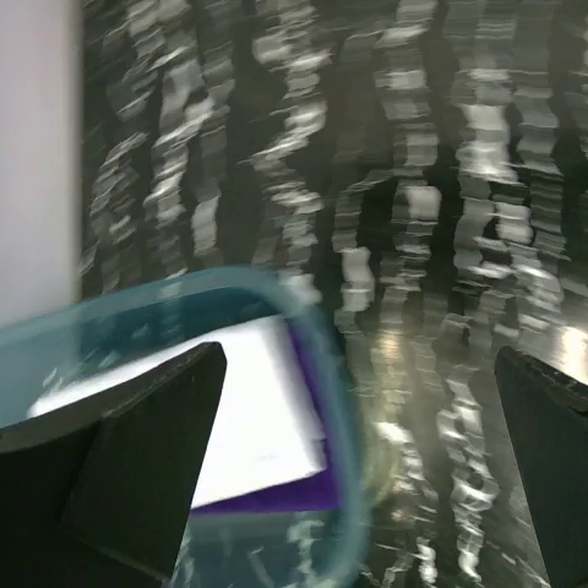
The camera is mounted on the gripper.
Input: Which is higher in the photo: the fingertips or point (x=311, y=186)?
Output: In the photo, point (x=311, y=186) appears higher than the fingertips.
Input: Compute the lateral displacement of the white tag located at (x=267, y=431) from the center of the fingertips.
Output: Something like 7.3 centimetres to the left.
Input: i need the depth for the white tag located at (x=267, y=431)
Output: Its depth is about 36.4 centimetres.
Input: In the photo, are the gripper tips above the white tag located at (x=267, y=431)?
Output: Yes.
